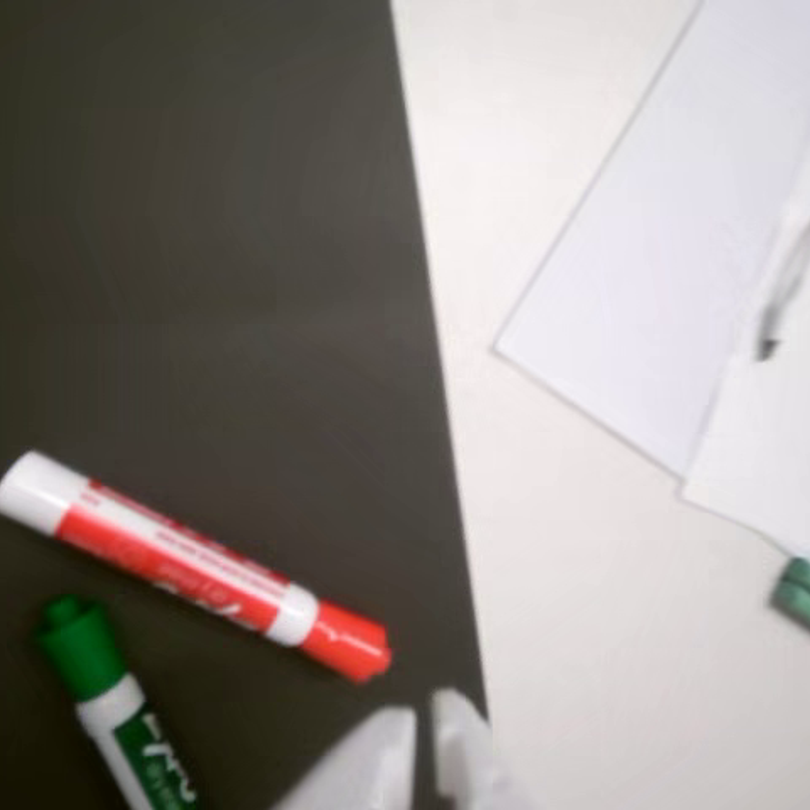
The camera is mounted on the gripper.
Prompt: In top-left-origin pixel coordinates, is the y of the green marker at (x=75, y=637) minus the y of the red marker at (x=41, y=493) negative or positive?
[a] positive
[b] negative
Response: a

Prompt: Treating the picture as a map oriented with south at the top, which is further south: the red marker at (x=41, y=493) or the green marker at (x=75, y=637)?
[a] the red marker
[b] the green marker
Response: a

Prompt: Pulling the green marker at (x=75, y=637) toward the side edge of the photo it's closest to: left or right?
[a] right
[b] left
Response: b

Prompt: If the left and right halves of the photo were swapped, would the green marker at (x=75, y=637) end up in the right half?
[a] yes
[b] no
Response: a

